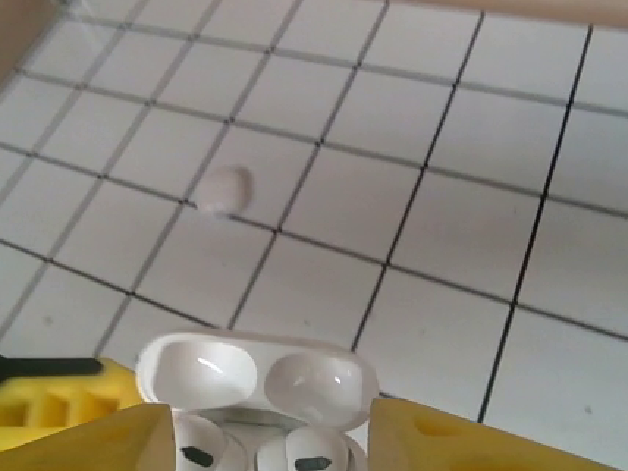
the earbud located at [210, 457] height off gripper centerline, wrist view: down: 34 mm
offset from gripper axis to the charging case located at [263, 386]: left: 1 mm and down: 26 mm
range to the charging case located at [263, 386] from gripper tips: 47 mm
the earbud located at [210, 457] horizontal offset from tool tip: left: 13 mm
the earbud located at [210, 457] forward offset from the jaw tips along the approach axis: 24 mm
